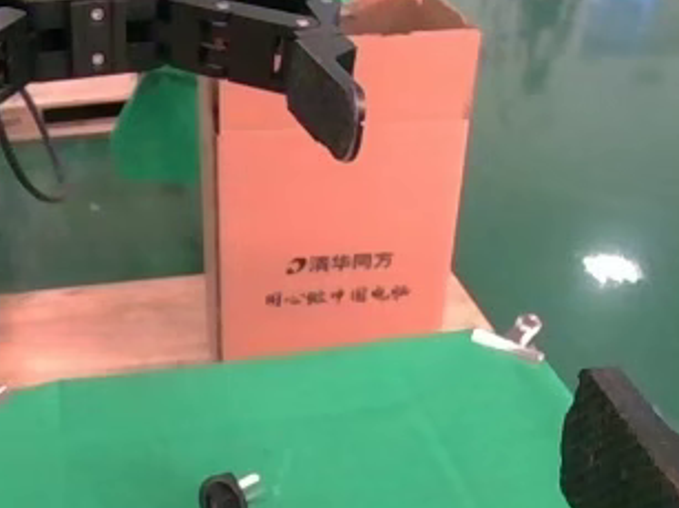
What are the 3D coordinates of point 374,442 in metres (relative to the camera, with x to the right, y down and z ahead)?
(0.030, 0.172, 0.877)

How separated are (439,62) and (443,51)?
1.7 centimetres

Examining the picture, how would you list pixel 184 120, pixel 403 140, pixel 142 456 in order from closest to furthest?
1. pixel 142 456
2. pixel 403 140
3. pixel 184 120

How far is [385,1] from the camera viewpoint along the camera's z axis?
1.847 metres

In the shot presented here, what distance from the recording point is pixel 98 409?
895 mm

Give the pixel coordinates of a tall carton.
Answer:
(337, 175)

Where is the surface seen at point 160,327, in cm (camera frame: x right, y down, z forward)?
(-41.6, 17.1, 219.5)

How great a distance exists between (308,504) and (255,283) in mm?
839

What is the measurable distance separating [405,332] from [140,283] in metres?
0.873

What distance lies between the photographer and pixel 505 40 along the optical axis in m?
3.844

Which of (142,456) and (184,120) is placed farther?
(184,120)

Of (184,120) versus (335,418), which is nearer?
(335,418)

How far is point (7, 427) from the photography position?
2.834 ft

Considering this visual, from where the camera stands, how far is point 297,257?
161.6 cm

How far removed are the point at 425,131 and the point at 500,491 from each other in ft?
2.772

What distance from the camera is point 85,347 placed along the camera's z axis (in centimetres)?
211.2

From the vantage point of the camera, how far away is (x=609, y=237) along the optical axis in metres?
2.574

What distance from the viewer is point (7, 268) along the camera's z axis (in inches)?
96.87
